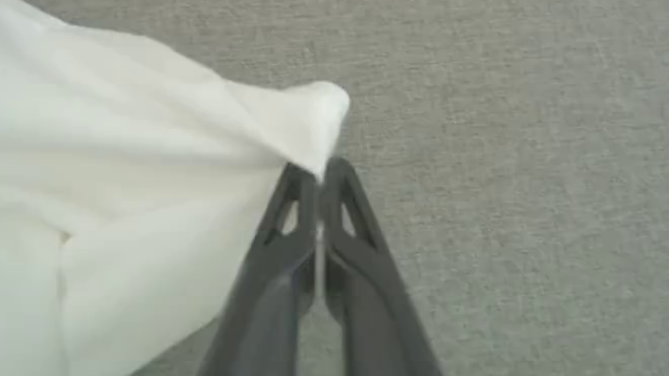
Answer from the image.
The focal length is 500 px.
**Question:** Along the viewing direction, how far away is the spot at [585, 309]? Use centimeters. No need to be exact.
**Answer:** 17 centimeters, roughly.

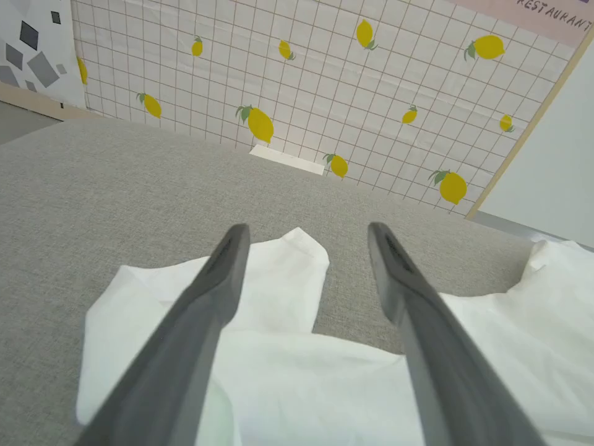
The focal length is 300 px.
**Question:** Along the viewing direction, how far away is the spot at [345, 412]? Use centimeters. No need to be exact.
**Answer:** 16 centimeters, roughly.

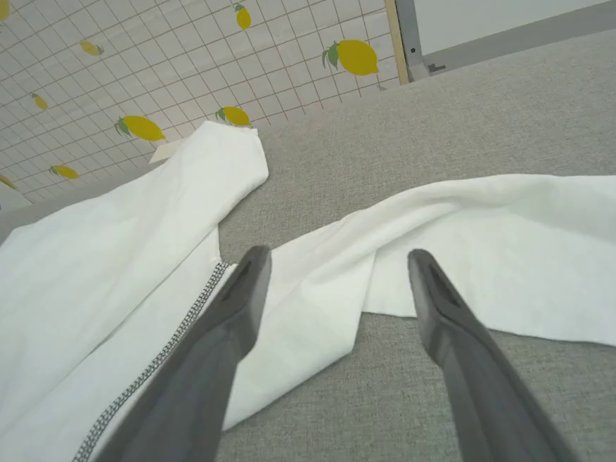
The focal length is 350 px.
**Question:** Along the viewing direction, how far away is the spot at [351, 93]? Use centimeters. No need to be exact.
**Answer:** 82 centimeters, roughly.

